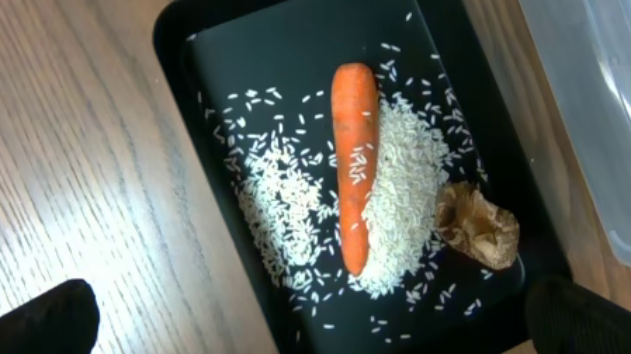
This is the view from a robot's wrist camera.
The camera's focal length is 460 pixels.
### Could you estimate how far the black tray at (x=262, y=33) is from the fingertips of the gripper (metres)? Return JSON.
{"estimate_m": 0.240}

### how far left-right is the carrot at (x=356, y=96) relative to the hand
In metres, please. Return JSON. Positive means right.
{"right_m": 0.027}

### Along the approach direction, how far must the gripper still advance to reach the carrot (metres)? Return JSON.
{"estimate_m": 0.202}

